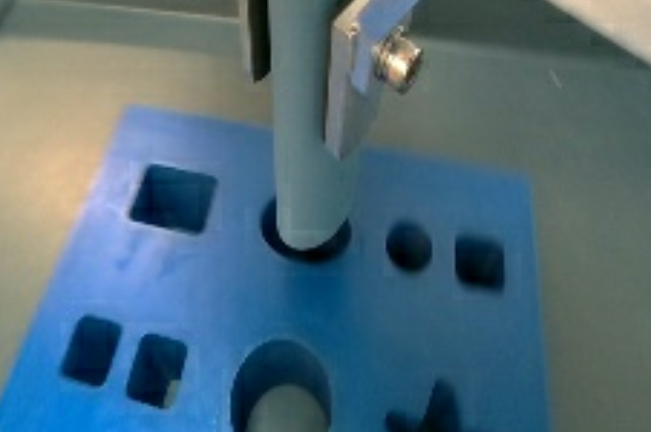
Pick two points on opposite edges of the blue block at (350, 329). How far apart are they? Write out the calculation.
Actual span: about 23.0 cm
Edges: (30, 329), (540, 329)
Span in the image = 540 - 30 = 510 px
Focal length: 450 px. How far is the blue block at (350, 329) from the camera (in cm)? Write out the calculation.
Distance from the camera = focal length * actual span / span in the image = 450 * 23.0 / 510 = 20.3 cm
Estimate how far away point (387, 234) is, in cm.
22.2
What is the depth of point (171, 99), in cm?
33.8
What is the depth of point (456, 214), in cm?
22.3
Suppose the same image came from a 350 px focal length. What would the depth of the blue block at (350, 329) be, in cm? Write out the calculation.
Distance from the camera = focal length * actual span / span in the image = 350 * 23.0 / 510 = 15.8 cm
